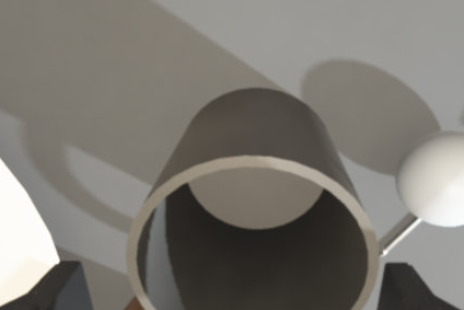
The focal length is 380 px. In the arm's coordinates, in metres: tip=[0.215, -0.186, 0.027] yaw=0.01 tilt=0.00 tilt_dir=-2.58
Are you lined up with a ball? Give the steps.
Ball: pixel (448, 178)
Going straight down, the gripper lands at: (242, 210)
Error right in the picture ≈ 0.078 m
Error up in the picture ≈ 0.034 m
Picture right, in the arm's axes = (cos(yaw), sin(yaw)) = (cos(0.01), sin(0.01)) = (1.000, 0.010)
Picture up, in the arm's axes = (-sin(yaw), cos(yaw)) = (-0.010, 1.000)
Move = error right × picture right + error up × picture up = 0.078 × (1.000, 0.010) + 0.034 × (-0.010, 1.000) = (0.078, 0.035) m
Goal = tip + move = (0.215, -0.186) + (0.078, 0.035) = (0.293, -0.151) m
Distance to move = √(0.078² + 0.035²) = 0.085 m
Lined up (within 0.02 m)? 0.085 ≥ 0.02, so no
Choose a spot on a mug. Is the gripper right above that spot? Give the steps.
Mug: pixel (253, 233)
Going straight down, the gripper lands at: (242, 210)
Error right in the picture ≈ 0.006 m
Error up in the picture ≈ -0.010 m
Picture right, in the arm's axes = (cos(yaw), sin(yaw)) = (cos(0.01), sin(0.01)) = (1.000, 0.010)
Picture up, in the arm's axes = (-sin(yaw), cos(yaw)) = (-0.010, 1.000)
Move = error right × picture right + error up × picture up = 0.006 × (1.000, 0.010) + (-0.010) × (-0.010, 1.000) = (0.006, -0.010) m
Goal = tip + move = (0.215, -0.186) + (0.006, -0.010) = (0.221, -0.196) m
Distance to move = √(0.006² + (-0.010)²) = 0.012 m
Lined up (within 0.02 m)? 0.012 < 0.02, so yes
